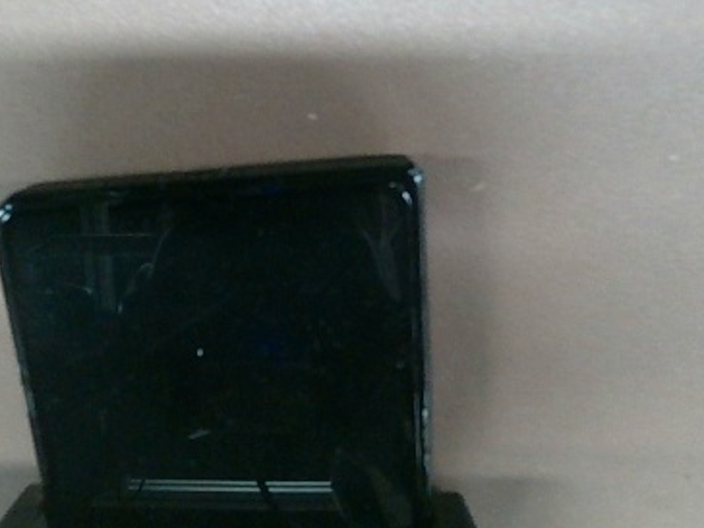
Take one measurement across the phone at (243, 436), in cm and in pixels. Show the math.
Actual size ≈ 6.8 cm
Opposite edges: (36, 443), (426, 430)
Size in pixels = √((426 - 36)² + (443 - 430)²) = 390 px
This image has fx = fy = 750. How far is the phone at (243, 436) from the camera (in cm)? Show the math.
Depth = focal length × actual size / size in pixels = 750 × 6.8 / 390 = 13.1 cm
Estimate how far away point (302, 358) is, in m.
0.12
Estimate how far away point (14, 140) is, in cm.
13.1
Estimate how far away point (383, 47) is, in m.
0.12
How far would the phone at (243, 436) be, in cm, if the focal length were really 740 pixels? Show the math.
Depth = focal length × actual size / size in pixels = 740 × 6.8 / 390 = 12.9 cm
